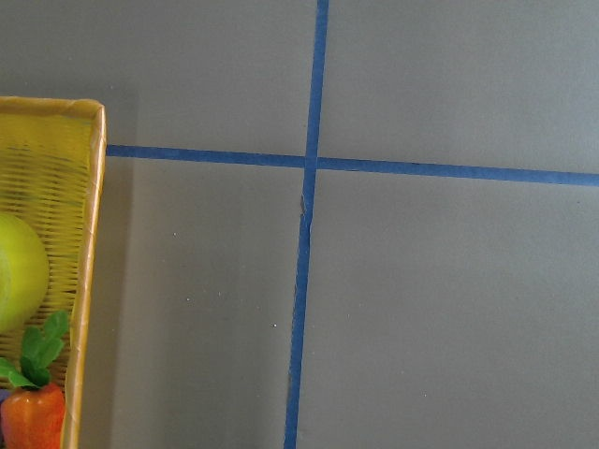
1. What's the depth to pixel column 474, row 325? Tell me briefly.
Pixel column 474, row 325 sits about 36.0 cm away.
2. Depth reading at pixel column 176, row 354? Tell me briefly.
Around 36.8 cm.
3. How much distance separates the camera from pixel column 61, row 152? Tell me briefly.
That's 36.3 cm.
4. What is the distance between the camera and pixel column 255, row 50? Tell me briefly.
Its depth is about 37.7 cm.
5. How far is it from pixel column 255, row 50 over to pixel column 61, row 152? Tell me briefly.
Around 18.6 cm, point to point.
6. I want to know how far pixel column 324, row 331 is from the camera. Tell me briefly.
Somewhere near 36.5 cm.
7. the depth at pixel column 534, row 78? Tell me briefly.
Maybe 36.6 cm.
